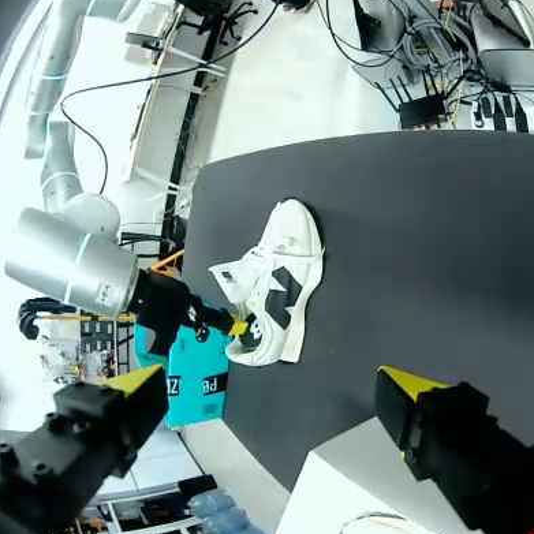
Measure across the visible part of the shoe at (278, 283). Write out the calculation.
Actual size: about 15.6 cm
Opposite edges: (225, 294), (322, 275)
Size in the image = sqrt((322 - 225)^2 + (294 - 275)^2) = 99 px
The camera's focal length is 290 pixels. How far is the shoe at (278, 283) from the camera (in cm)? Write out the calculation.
Depth = focal length * actual size / size in the image = 290 * 15.6 / 99 = 45.7 cm
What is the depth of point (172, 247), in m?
3.15
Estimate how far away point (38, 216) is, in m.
0.27
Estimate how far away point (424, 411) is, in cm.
6.5
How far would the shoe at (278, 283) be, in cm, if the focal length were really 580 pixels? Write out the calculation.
Depth = focal length * actual size / size in the image = 580 * 15.6 / 99 = 91.4 cm
